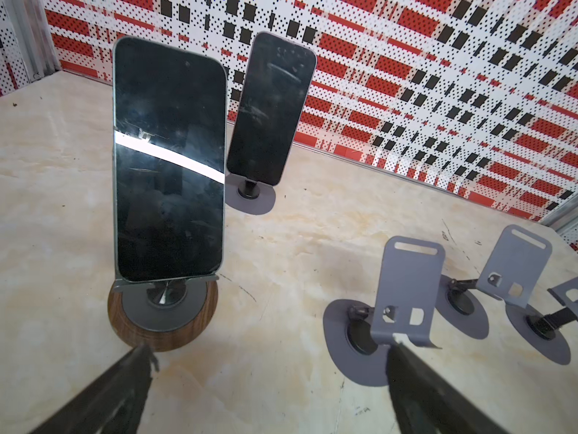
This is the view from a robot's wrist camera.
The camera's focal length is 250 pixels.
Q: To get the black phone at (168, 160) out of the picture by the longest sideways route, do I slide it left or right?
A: right
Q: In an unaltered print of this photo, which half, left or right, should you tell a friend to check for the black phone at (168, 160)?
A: left
